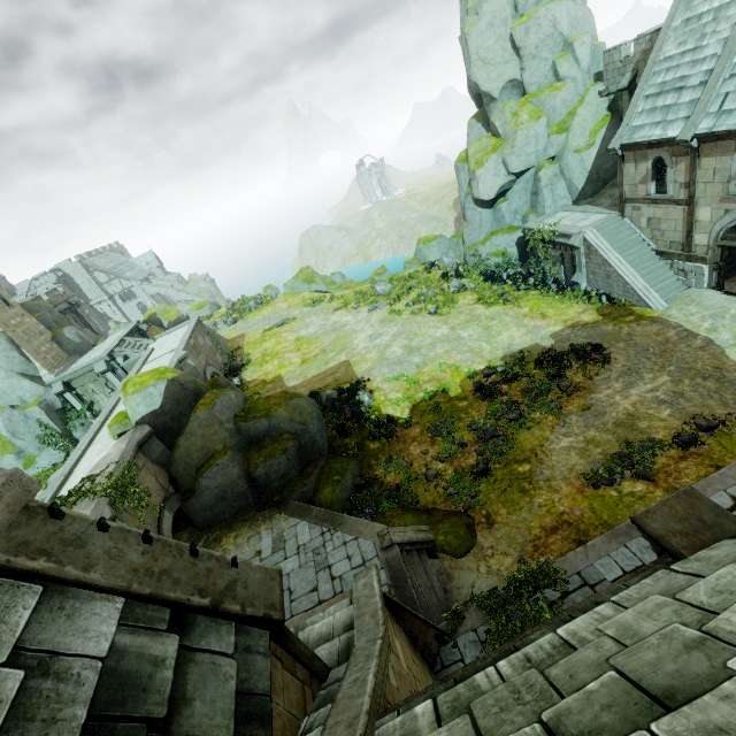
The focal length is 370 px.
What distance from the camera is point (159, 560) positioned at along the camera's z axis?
4.32 meters

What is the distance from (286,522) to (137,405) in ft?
29.1

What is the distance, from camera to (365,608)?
7.07 m

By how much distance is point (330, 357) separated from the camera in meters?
27.0

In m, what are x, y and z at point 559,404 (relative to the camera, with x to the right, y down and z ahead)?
(8.71, 1.65, 16.73)

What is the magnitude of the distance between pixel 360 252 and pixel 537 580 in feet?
229

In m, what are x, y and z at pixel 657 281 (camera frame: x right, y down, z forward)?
(15.83, -4.75, 20.14)

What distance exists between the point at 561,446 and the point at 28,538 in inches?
632

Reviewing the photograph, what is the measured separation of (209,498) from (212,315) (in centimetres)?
3486

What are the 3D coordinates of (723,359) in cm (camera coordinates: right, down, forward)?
(1489, -36, 1540)

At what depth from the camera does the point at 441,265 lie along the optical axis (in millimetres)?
32594

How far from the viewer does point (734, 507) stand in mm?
10016

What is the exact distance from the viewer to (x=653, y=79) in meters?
18.3

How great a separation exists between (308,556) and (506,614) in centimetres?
727

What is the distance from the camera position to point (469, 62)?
1077 inches

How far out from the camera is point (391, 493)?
53.2 feet

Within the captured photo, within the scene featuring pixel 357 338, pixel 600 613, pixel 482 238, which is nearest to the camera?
pixel 600 613

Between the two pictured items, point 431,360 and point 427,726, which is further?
point 431,360

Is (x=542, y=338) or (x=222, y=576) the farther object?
(x=542, y=338)

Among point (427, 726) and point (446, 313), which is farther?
point (446, 313)

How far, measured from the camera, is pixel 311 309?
37719 millimetres

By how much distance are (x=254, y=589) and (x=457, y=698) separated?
2671mm

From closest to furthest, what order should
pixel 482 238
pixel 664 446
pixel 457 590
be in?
pixel 457 590, pixel 664 446, pixel 482 238
